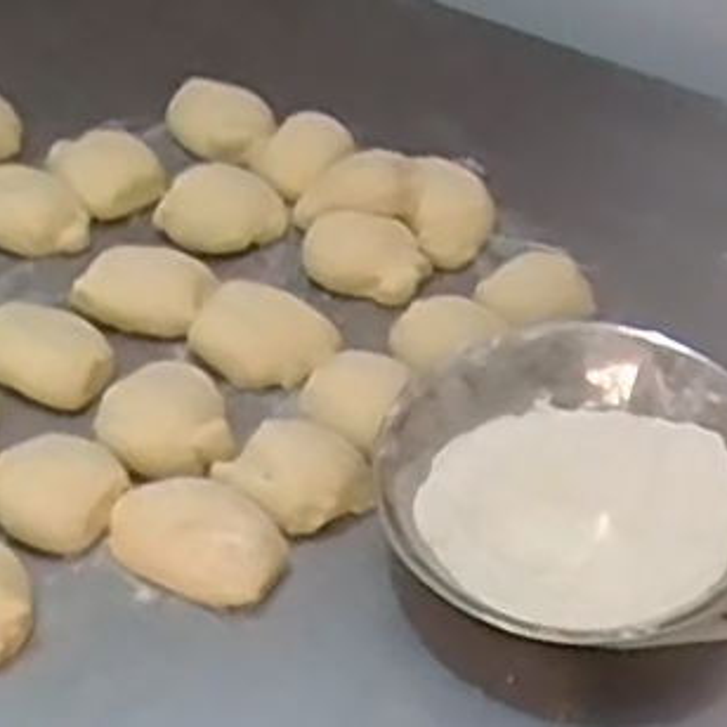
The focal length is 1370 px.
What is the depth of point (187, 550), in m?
0.630
